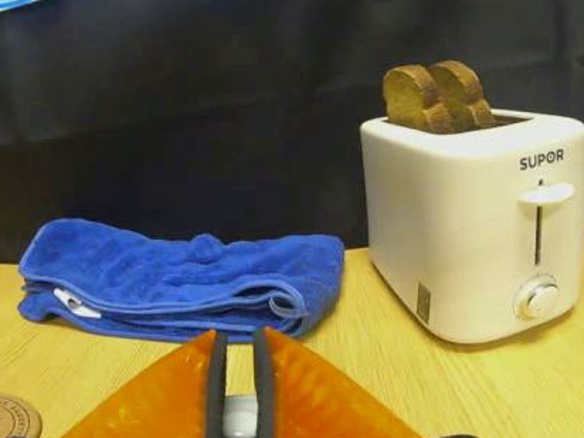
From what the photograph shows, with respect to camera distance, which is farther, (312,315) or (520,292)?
(312,315)

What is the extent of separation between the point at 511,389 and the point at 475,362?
0.041 metres

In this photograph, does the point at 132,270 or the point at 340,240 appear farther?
the point at 340,240

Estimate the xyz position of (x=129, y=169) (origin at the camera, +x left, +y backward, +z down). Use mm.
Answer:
(171, -458, -56)

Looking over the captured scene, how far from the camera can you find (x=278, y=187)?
1.584 feet

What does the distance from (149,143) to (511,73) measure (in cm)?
41.8

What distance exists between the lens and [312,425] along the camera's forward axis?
0.098 metres

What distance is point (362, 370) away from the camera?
297 millimetres

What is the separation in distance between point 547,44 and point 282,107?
0.339 meters

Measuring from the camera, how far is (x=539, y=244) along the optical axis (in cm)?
26.5

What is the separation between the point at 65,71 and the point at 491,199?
414 mm

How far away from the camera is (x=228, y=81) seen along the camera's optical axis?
1.411 ft

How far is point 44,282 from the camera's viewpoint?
38.8 cm

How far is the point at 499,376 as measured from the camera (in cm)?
26.0

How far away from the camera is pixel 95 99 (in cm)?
42.0

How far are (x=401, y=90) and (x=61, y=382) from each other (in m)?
0.367

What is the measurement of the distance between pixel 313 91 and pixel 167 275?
0.829ft

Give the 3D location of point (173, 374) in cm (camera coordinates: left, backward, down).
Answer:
(3.2, -12.2, 5.2)

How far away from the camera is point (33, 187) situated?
459 millimetres

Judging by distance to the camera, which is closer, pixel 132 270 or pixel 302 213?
pixel 132 270

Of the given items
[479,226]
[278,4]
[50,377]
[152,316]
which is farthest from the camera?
[278,4]

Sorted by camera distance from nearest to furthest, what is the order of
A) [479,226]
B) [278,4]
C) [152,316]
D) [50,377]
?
[479,226]
[50,377]
[152,316]
[278,4]

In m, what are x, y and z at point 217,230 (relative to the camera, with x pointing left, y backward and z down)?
(0.081, -0.498, 0.015)
